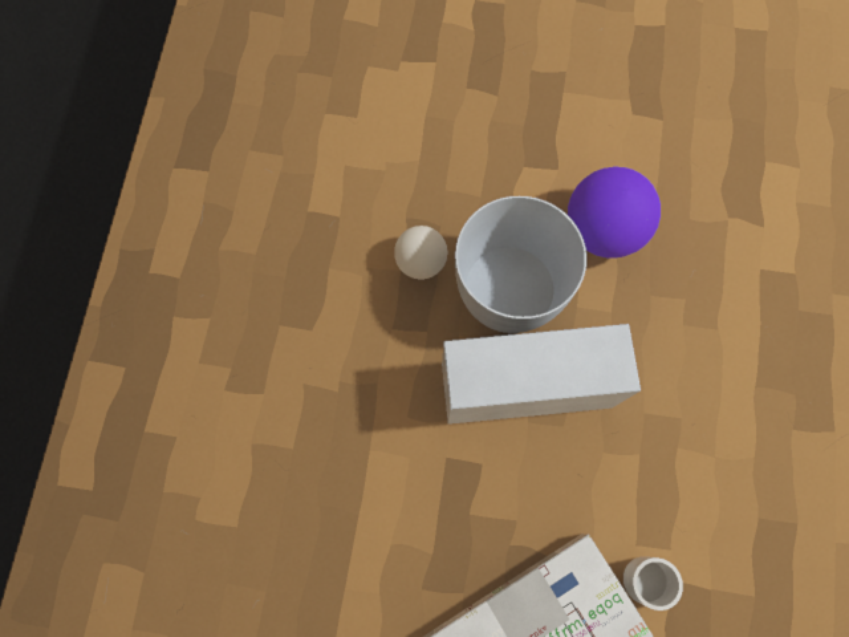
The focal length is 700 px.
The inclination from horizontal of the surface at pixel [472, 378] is 0 degrees.
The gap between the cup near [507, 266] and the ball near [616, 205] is 15mm.
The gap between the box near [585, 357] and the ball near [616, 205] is 63mm.
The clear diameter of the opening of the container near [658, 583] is 27mm.
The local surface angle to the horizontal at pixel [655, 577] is 1 degree.
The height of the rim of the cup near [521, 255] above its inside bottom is 70mm.
